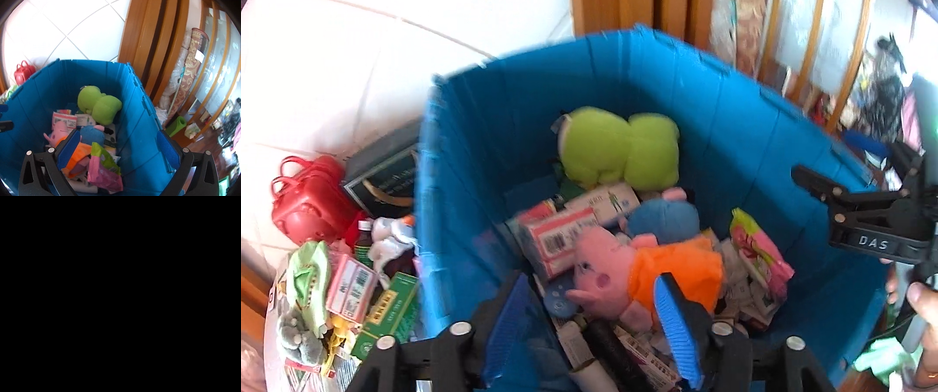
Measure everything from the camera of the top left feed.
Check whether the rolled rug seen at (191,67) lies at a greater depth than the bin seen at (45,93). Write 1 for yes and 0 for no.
1

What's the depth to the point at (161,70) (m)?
The camera is 0.688 m from the point at (161,70).

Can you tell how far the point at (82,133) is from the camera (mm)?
Roughly 292 mm.

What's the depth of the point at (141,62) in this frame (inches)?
Maybe 24.0 in.

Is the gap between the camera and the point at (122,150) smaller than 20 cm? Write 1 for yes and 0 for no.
0

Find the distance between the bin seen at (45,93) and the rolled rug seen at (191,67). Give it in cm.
I'd say 108.4 cm.

